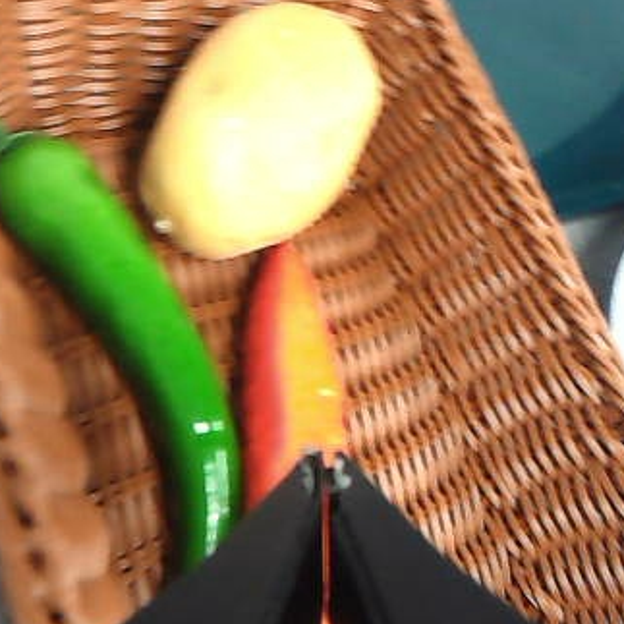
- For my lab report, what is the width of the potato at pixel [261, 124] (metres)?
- about 0.062 m
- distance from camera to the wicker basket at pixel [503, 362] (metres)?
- about 0.301 m
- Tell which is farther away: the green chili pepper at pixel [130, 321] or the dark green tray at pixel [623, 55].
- the dark green tray
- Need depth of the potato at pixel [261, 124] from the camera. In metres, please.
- about 0.253 m
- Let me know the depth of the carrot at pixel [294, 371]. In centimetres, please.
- about 26.1 cm
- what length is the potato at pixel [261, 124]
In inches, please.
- about 3.4 in
